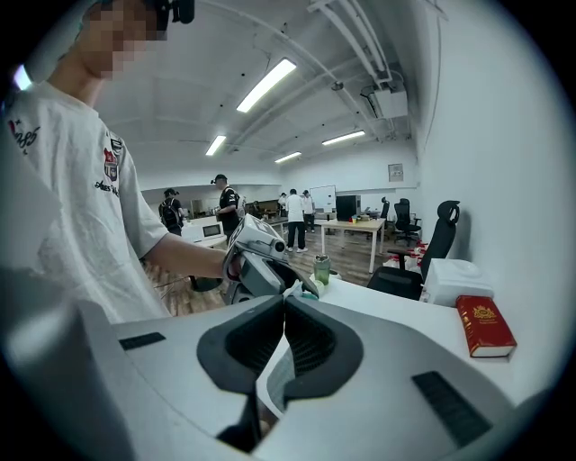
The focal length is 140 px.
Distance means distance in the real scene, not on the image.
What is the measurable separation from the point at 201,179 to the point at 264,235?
5372 millimetres

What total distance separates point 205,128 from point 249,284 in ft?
15.723

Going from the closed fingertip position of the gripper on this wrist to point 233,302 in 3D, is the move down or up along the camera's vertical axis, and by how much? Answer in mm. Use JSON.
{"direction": "down", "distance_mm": 65}

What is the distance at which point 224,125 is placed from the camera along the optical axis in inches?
125.79

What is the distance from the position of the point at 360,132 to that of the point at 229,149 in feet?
14.885

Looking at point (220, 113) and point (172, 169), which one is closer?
point (220, 113)

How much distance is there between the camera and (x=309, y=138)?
4204 millimetres

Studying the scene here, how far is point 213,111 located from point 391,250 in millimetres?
4474

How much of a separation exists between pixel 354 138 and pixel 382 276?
4.721 metres

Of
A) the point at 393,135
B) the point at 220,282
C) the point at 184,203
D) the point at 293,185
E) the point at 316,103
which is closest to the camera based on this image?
the point at 220,282

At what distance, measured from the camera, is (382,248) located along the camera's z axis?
8.516ft

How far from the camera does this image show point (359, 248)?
3100mm

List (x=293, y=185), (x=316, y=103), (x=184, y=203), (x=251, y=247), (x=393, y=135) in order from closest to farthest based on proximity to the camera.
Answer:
(x=251, y=247) → (x=316, y=103) → (x=393, y=135) → (x=184, y=203) → (x=293, y=185)

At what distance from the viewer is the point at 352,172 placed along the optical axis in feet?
14.695

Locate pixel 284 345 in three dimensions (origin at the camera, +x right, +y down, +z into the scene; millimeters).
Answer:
(-2, 366, 352)

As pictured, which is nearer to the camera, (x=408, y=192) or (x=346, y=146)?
(x=408, y=192)

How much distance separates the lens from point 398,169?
3416 mm

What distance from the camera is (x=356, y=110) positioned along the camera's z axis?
101.87 inches

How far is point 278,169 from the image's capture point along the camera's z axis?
6.215 meters

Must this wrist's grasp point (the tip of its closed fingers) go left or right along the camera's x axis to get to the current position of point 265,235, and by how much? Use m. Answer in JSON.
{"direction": "left", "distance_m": 0.029}

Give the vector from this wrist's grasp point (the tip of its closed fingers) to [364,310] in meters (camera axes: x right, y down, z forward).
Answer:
(0.321, 0.269, 0.341)

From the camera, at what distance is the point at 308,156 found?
17.773 feet

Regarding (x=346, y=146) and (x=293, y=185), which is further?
(x=293, y=185)

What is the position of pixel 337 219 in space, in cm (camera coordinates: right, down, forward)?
(104.9, -19.9, 267.1)

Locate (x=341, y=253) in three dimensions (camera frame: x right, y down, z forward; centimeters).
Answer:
(127.4, 55.9, 294.4)

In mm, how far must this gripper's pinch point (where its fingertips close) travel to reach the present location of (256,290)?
57

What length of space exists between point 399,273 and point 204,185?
222.14 inches
